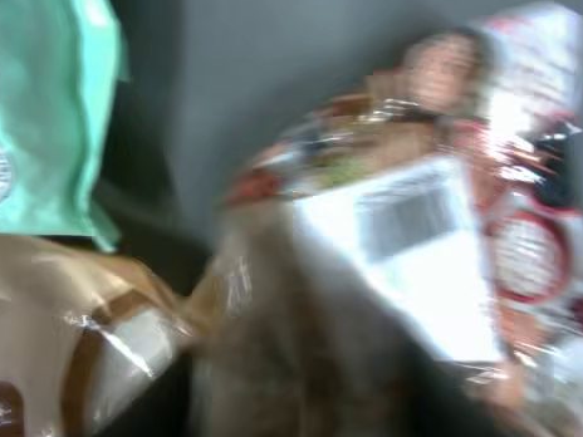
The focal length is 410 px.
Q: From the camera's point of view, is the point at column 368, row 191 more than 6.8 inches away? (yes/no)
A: no
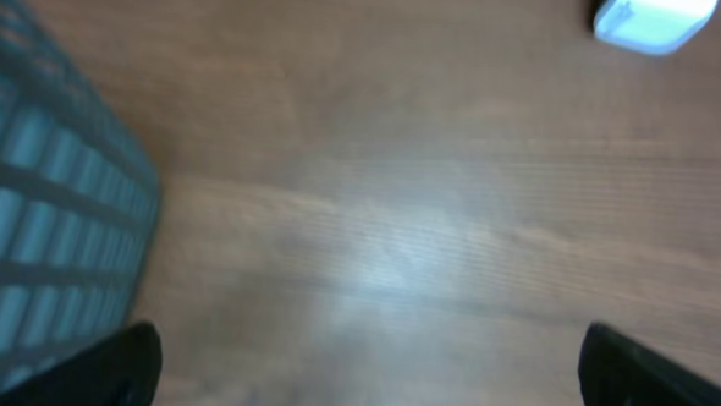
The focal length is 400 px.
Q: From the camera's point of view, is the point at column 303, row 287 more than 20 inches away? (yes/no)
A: no
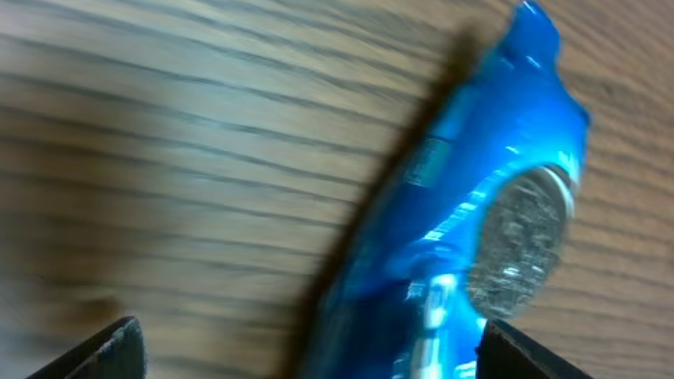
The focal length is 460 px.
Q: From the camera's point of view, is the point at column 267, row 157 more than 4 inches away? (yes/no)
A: yes
